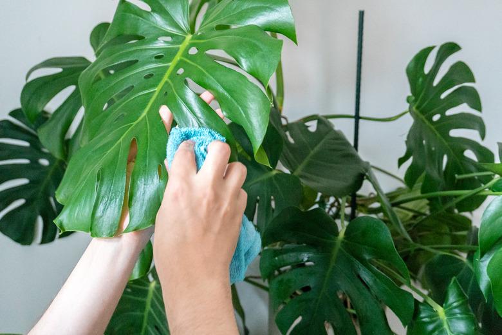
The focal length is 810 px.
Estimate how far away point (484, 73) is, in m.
1.524
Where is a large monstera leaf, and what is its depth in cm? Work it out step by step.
Position in the image: (440, 126)
Edge pixels: (434, 47), (461, 210)
Size in the image = sqrt((461 - 434)^2 + (210 - 47)^2) = 165 px
Physical size: about 25.5 cm
Depth = focal length * physical size / size in the image = 810 * 25.5 / 165 = 125.2 cm
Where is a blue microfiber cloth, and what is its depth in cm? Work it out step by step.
Position in the image: (247, 227)
Edge pixels: (186, 128), (248, 265)
Size in the image = sqrt((248 - 186)^2 + (265 - 128)^2) = 150 px
Physical size: about 16.2 cm
Depth = focal length * physical size / size in the image = 810 * 16.2 / 150 = 87.5 cm
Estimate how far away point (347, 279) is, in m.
1.054
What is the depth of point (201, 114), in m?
0.846
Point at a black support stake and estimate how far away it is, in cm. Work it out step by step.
Position in the image: (358, 101)
Edge pixels: (352, 219), (362, 10)
Size in the image = sqrt((362 - 352)^2 + (219 - 10)^2) = 209 px
Physical size: about 31.0 cm
Depth = focal length * physical size / size in the image = 810 * 31.0 / 209 = 120.1 cm
